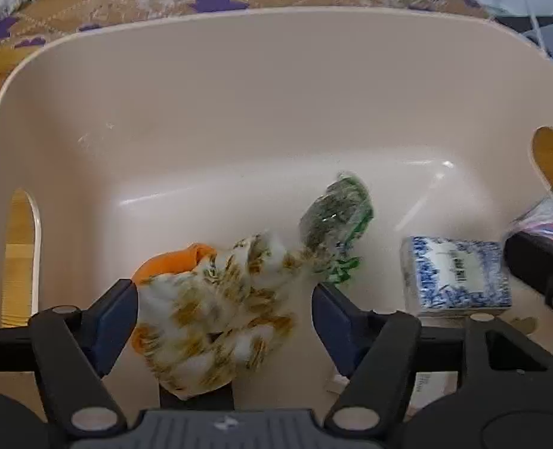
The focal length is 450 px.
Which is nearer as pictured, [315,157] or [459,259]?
[459,259]

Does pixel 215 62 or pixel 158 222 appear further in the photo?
pixel 158 222

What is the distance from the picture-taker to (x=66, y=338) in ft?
0.274

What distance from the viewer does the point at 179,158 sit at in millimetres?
260

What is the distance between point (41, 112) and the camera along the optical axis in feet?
0.600

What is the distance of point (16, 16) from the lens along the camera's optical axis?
0.382 m

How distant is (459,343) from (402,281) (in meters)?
0.173

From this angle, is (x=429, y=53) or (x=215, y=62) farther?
(x=429, y=53)

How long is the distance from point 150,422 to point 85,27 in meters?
0.422

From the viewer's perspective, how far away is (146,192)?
26.7cm

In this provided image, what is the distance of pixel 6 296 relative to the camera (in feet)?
0.735

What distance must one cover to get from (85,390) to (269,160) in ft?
0.747

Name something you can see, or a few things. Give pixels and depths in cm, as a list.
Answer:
- green packet (334, 220): 23.8 cm

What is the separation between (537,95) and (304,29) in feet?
0.499

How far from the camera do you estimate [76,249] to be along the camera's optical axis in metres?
0.221

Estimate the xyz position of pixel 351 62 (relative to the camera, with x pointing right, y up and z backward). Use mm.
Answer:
(43, 90, -236)

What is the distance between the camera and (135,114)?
8.78 inches

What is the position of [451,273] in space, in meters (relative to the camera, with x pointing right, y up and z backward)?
(0.100, -0.030, -0.241)
